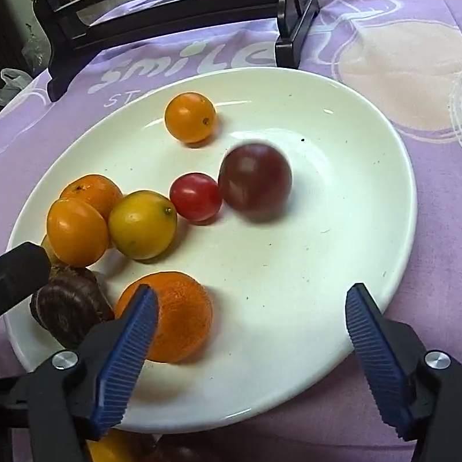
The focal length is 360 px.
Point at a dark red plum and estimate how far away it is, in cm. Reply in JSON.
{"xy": [256, 182], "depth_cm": 17.9}
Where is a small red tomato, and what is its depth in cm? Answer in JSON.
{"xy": [195, 197], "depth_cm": 19.8}
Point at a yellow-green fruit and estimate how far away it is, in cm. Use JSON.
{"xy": [142, 223], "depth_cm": 18.2}
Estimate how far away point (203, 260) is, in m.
0.20
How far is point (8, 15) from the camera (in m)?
1.15
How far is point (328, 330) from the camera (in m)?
0.14
